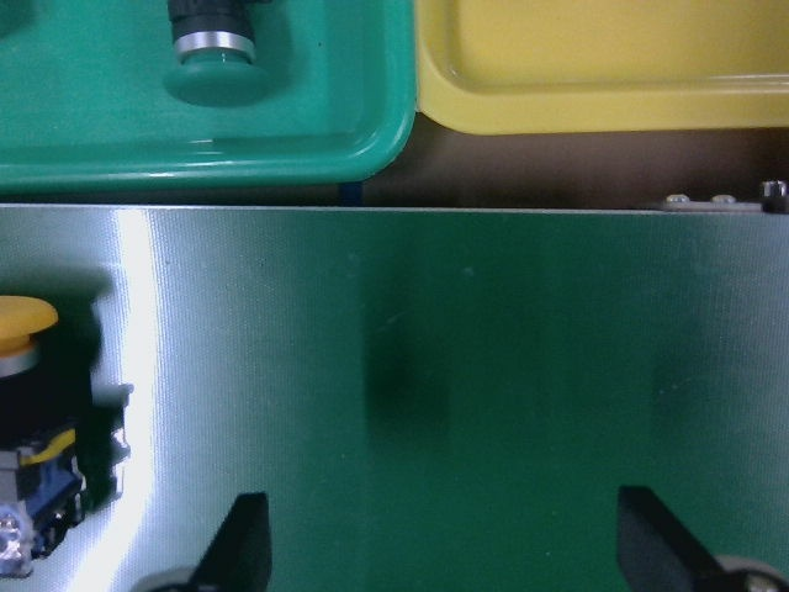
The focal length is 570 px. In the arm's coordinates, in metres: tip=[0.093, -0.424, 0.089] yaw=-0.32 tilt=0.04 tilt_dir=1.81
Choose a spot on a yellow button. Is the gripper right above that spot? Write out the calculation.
Yellow button: at (26, 315)
Spot straight below the gripper: (436, 468)
Gap right in the image: about -0.123 m
Gap up in the image: about 0.055 m
Image right, in the arm's axes = (cos(yaw), sin(yaw)) = (cos(-0.32), sin(-0.32)) = (0.949, -0.315)
Image up, in the arm's axes = (-sin(yaw), cos(yaw)) = (0.315, 0.949)
Move = gap right * image right + gap up * image up = -0.123 * (0.949, -0.315) + 0.055 * (0.315, 0.949) = (-0.099, 0.091) m
Target = tip + move = (0.093, -0.424) + (-0.099, 0.091) = (-0.006, -0.333) m
Distance to move = sqrt((-0.099)^2 + 0.091^2) = 0.134 m
Lined up (within 0.02 m)? 0.134 >= 0.02, so no
